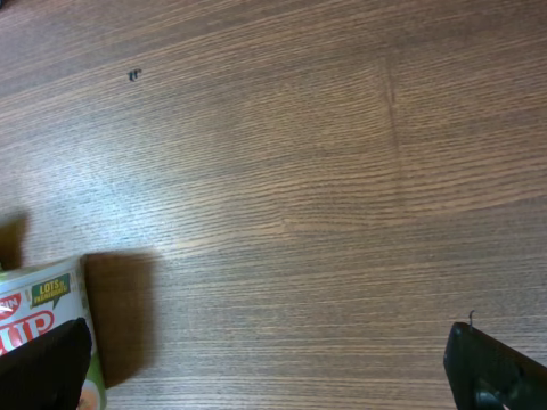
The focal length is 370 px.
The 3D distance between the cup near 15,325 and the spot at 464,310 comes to 256 mm.
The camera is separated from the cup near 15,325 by 203 mm.
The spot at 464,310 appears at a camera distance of 216 mm.
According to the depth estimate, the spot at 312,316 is 236 mm from the camera.
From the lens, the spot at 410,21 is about 225 mm away.
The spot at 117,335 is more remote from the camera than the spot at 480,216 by 53 mm.
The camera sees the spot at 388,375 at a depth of 225 mm.
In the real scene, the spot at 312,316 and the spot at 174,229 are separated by 111 mm, point to point.
